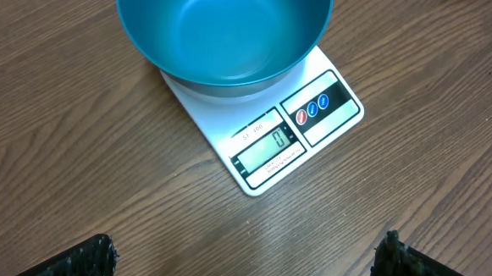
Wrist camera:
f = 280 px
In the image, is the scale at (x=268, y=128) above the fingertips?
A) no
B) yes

B)

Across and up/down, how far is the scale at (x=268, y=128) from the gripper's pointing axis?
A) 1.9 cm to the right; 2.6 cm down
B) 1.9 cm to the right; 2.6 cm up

A)

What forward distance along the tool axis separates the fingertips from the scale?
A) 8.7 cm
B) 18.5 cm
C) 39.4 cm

B)

